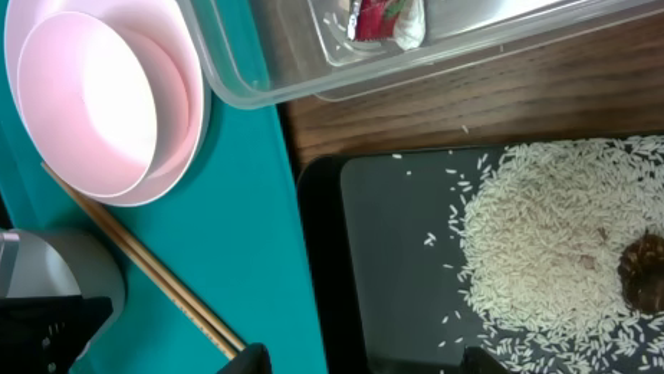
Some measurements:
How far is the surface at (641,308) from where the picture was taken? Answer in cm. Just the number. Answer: 23.0
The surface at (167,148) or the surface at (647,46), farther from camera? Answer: surface at (167,148)
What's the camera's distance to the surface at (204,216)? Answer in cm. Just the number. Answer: 36.4
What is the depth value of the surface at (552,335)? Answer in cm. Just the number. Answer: 27.3
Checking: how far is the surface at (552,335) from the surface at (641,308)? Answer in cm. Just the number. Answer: 5.8
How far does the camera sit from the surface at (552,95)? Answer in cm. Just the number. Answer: 24.3
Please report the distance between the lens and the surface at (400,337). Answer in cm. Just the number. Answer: 31.9
